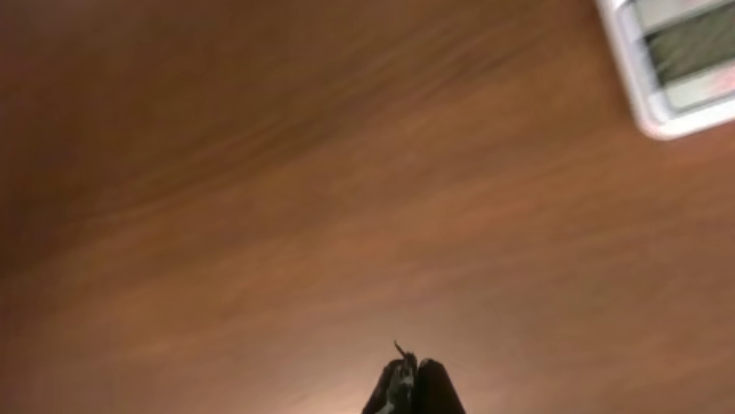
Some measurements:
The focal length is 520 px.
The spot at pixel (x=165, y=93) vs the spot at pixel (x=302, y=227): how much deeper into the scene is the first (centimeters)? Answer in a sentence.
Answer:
Seen from the camera, the spot at pixel (x=165, y=93) lies further off than the spot at pixel (x=302, y=227) by about 6.6 cm.
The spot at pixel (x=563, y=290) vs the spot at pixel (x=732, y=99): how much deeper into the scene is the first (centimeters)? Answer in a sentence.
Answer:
Seen from the camera, the spot at pixel (x=563, y=290) lies further off than the spot at pixel (x=732, y=99) by about 5.2 cm.
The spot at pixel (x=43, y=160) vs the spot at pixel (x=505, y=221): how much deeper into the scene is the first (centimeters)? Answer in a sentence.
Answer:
Seen from the camera, the spot at pixel (x=43, y=160) lies further off than the spot at pixel (x=505, y=221) by about 22.5 cm.
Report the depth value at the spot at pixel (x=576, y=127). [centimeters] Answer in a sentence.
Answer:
The spot at pixel (x=576, y=127) is at a depth of 24.4 cm.
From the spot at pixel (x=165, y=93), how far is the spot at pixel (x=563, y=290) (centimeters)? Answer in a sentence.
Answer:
A string stretched from the spot at pixel (x=165, y=93) to the spot at pixel (x=563, y=290) would measure 31.5 cm.
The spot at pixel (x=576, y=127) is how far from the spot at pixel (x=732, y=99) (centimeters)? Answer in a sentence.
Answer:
The spot at pixel (x=732, y=99) and the spot at pixel (x=576, y=127) sit about 6.8 cm from each other.
